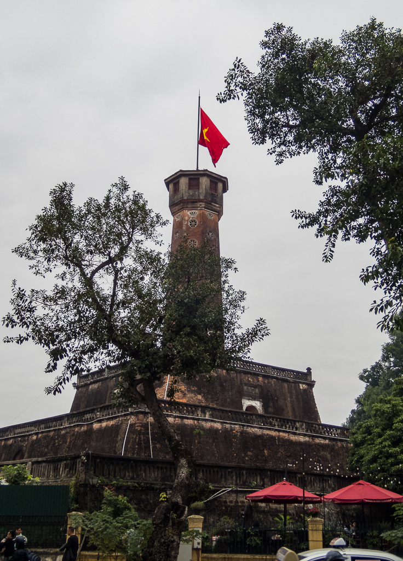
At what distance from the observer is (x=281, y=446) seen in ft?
68.4

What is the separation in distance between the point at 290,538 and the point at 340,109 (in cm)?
1009

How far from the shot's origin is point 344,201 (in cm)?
1010

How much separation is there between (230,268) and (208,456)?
842cm

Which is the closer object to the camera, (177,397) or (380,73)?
(380,73)

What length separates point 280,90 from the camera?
1224 cm

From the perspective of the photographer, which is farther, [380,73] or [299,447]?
[299,447]

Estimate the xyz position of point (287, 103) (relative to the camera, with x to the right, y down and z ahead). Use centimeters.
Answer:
(208, -430, 1215)

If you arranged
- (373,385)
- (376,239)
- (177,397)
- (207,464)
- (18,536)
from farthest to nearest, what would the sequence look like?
(373,385) > (177,397) > (207,464) > (376,239) > (18,536)

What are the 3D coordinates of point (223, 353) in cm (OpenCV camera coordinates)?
(56, 185, 1273)

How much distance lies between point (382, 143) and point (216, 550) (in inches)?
370

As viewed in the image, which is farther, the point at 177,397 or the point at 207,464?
the point at 177,397

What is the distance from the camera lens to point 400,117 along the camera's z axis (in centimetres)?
1120

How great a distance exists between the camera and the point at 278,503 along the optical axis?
12969 millimetres

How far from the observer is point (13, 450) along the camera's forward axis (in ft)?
80.3

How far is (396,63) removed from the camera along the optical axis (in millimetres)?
11055

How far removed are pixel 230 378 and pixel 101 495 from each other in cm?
1275

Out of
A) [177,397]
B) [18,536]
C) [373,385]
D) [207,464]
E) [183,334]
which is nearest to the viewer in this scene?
[18,536]

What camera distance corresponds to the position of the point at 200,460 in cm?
1838

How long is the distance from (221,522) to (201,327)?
218 inches

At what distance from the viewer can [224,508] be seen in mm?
14875

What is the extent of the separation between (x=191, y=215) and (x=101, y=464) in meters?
16.0

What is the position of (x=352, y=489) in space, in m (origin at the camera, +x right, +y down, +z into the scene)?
(3.89, 5.36, 12.88)
